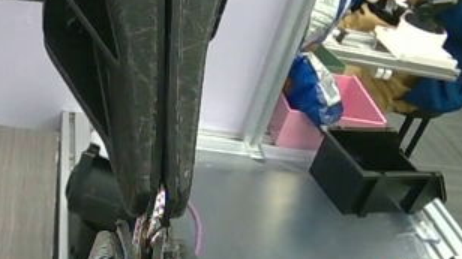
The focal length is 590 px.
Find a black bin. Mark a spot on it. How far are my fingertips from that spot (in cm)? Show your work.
Where the fingertips would meet: pixel (147, 247), depth ≈ 14.9 cm
Black bin: pixel (371, 183), depth ≈ 78.9 cm
Ahead = object depth - fingertip depth = 78.9 - 14.9 = 64.0 cm
Right of the fingertips ≈ 28.6 cm
Down from the fingertips ≈ -0.7 cm
Distance = √(ahead² + right² + down²) = √(64.0² + 28.6² + (-0.7)²) = 70.1 cm
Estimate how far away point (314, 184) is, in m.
0.878
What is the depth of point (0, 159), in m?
0.761
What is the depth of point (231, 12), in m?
0.813
